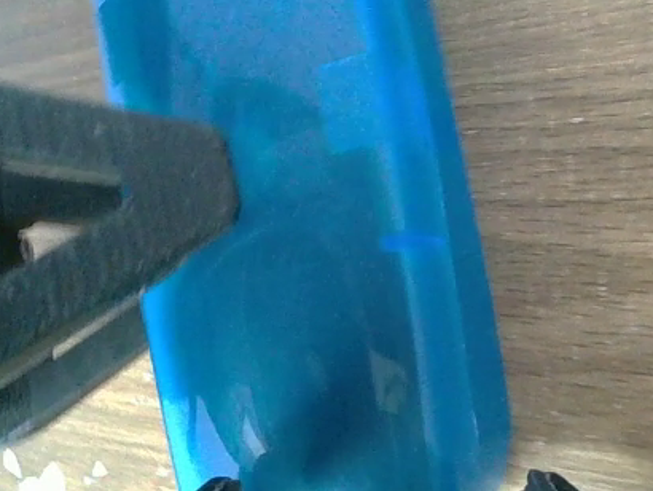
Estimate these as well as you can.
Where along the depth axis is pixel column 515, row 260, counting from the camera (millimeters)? 113 millimeters
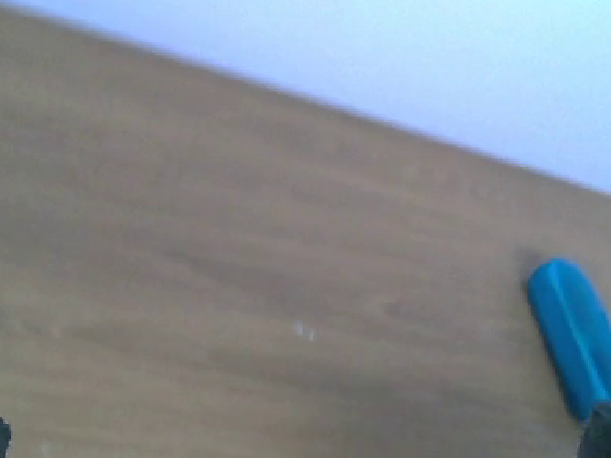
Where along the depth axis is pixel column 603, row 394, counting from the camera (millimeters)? 514 millimeters
